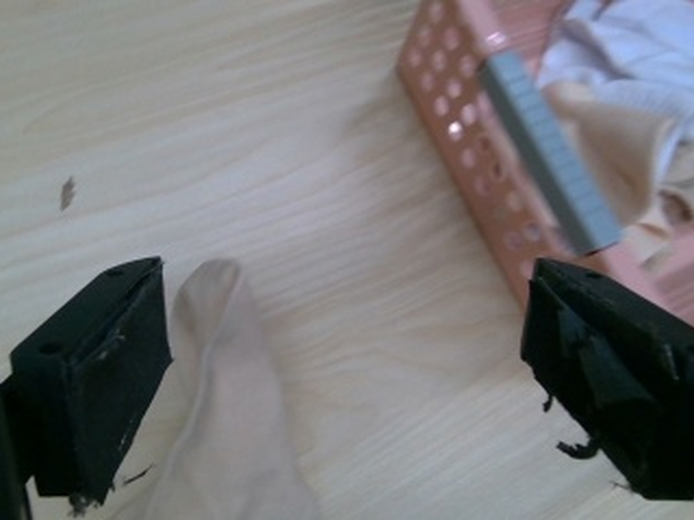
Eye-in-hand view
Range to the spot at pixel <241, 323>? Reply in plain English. 8.4 inches from the camera.
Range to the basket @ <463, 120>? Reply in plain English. 8.8 inches from the camera.
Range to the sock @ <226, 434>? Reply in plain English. 7.9 inches from the camera.
